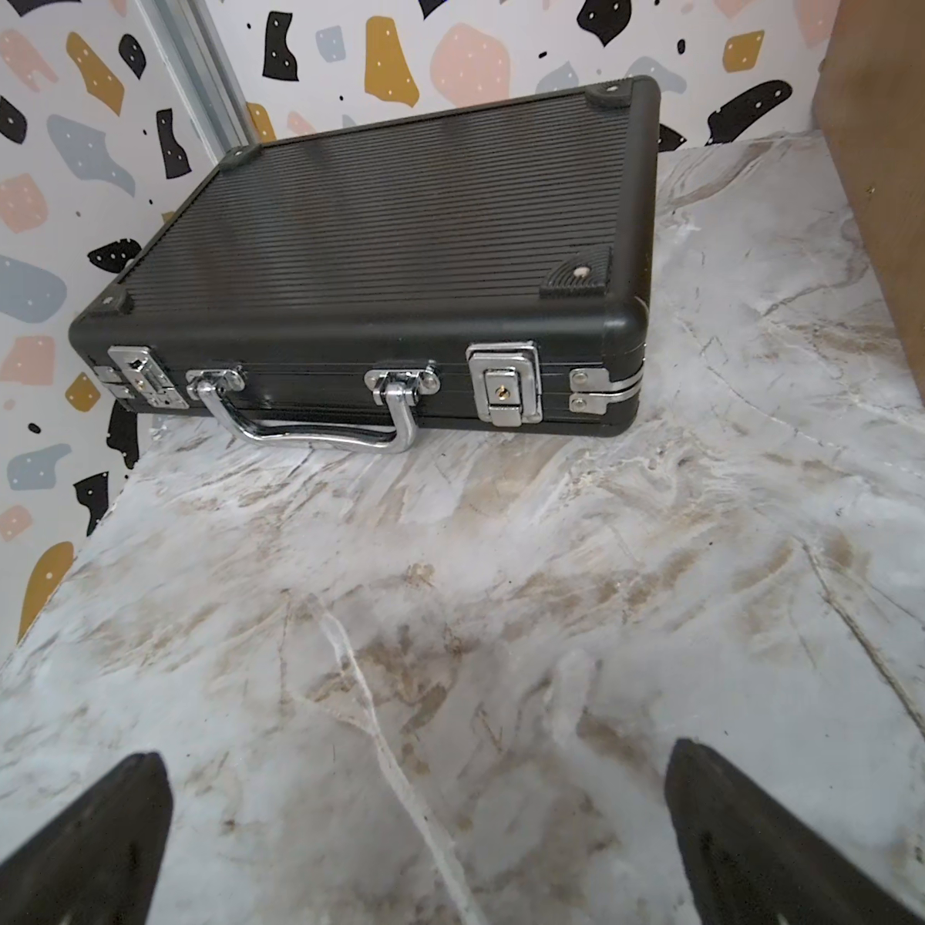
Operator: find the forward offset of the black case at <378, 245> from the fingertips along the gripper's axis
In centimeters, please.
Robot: 21 cm
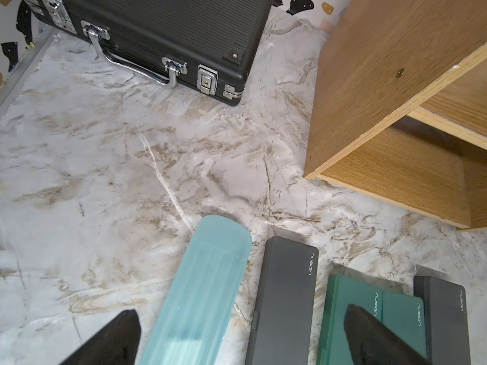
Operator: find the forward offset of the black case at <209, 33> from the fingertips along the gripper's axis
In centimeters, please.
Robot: 28 cm
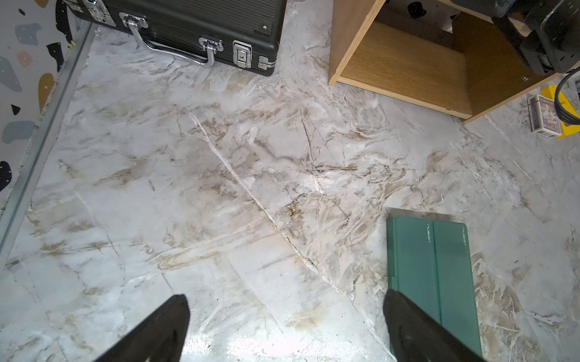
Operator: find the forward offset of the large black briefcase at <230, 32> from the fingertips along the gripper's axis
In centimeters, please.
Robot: 28 cm
